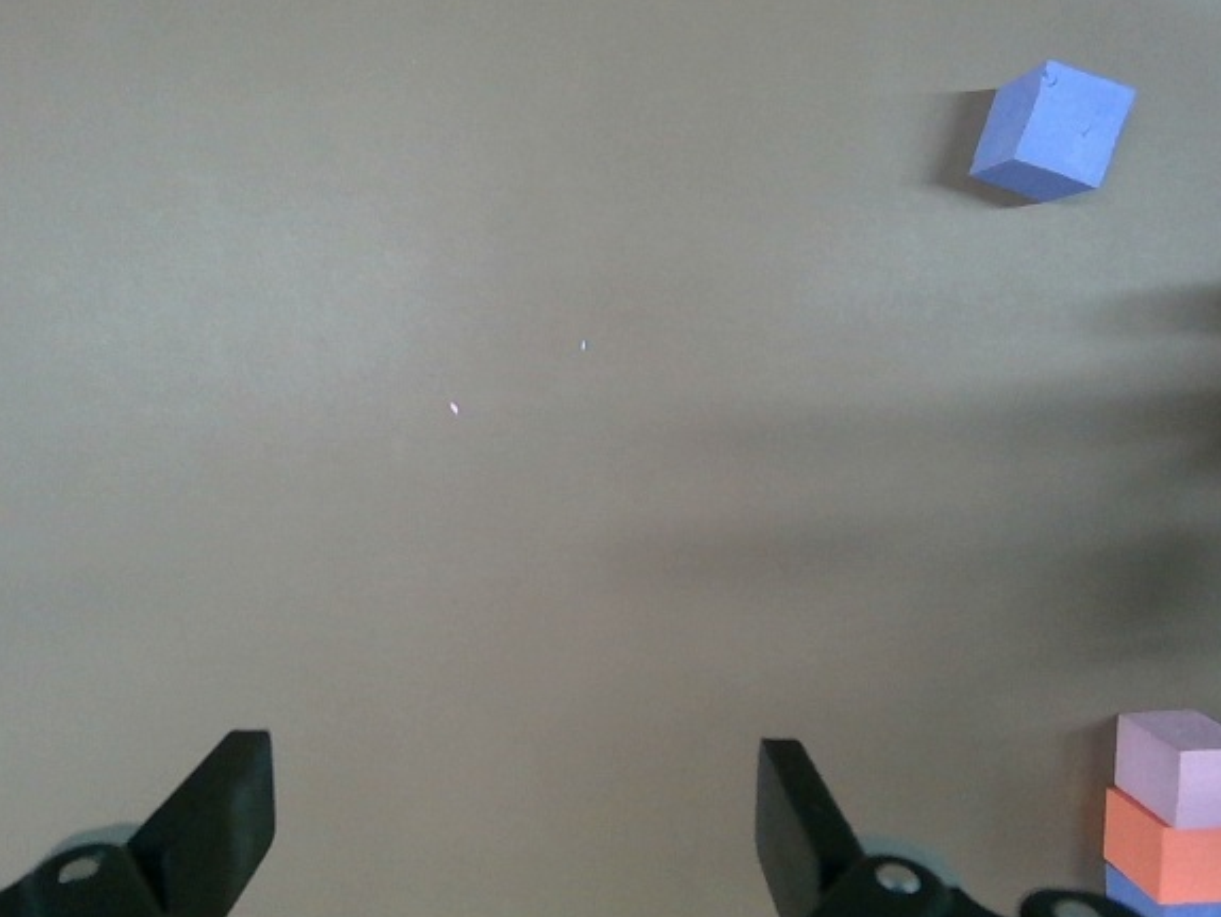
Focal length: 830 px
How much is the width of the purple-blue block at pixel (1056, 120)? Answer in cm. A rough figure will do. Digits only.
8

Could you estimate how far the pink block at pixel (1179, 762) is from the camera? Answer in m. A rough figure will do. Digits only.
0.56

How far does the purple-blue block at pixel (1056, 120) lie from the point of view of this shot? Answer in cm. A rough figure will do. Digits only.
51

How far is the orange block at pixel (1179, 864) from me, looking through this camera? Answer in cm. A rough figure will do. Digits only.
57

